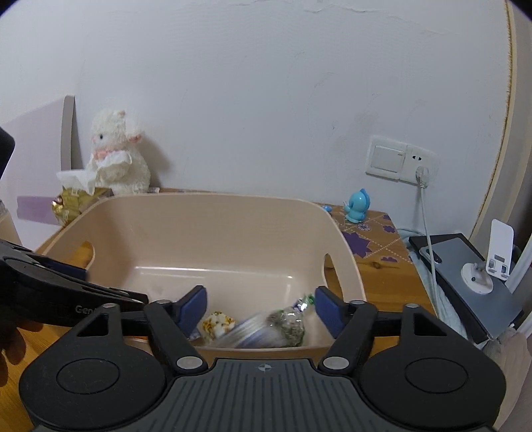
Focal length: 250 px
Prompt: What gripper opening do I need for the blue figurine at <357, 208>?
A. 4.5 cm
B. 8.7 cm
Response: A

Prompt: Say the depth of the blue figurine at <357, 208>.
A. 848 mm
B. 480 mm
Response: B

